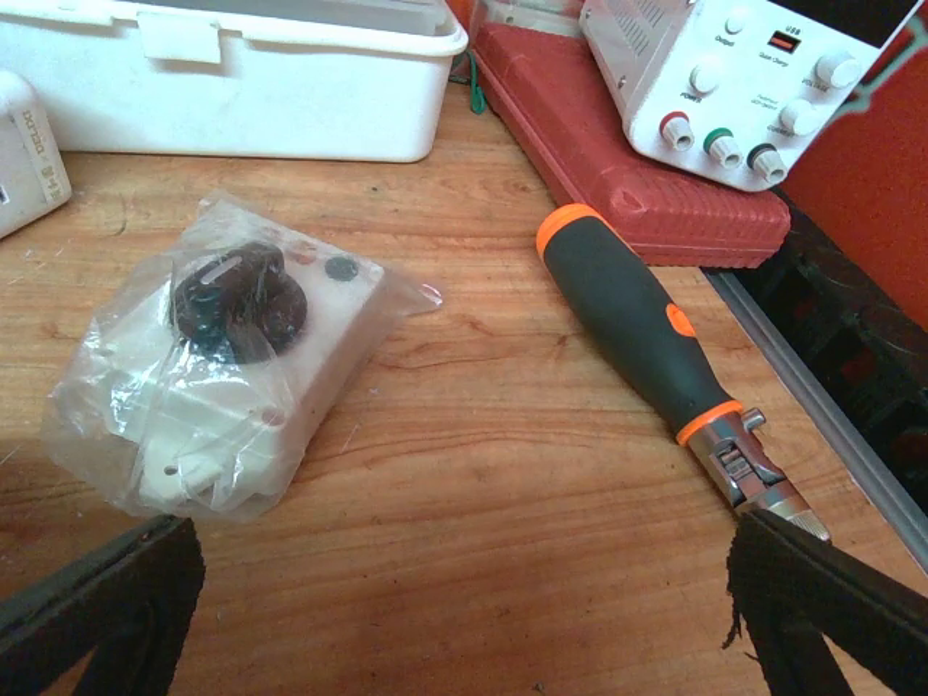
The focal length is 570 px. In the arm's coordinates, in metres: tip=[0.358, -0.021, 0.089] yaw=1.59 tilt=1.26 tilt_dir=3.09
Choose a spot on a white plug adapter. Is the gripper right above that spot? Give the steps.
White plug adapter: at (34, 177)
Going straight down, the gripper lands at: (408, 671)
Gap right in the image ≈ -0.167 m
Gap up in the image ≈ 0.162 m
Image right, in the arm's axes = (cos(yaw), sin(yaw)) = (cos(1.59), sin(1.59)) = (-0.019, 1.000)
Image up, in the arm's axes = (-sin(yaw), cos(yaw)) = (-1.000, -0.019)
Move = gap right × image right + gap up × image up = -0.167 × (-0.019, 1.000) + 0.162 × (-1.000, -0.019) = (-0.159, -0.170) m
Target = tip + move = (0.358, -0.021) + (-0.159, -0.170) = (0.199, -0.191) m
Distance to move = √((-0.159)² + (-0.170)²) = 0.233 m
Lined up (within 0.02 m)? 0.233 ≥ 0.02, so no
